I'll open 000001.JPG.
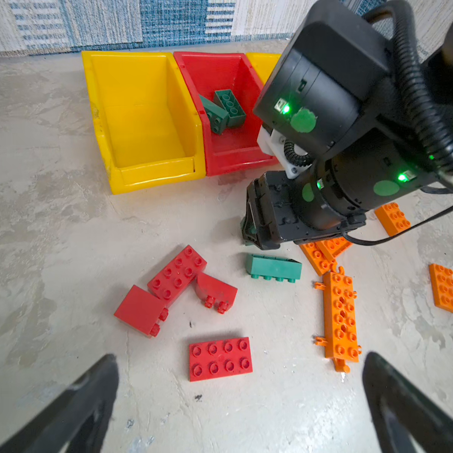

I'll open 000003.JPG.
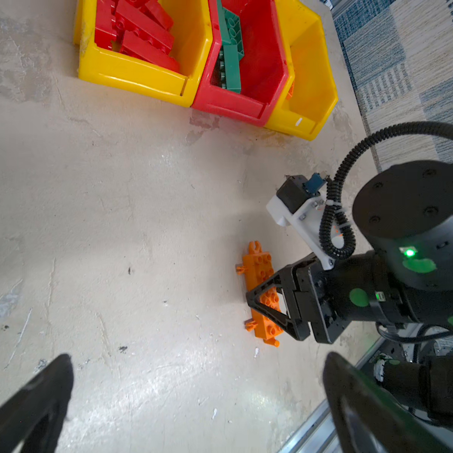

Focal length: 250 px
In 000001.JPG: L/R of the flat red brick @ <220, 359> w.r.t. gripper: left
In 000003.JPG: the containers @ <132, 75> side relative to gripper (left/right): left
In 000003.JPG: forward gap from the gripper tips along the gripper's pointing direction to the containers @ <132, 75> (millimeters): 219
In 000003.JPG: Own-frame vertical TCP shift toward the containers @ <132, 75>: up
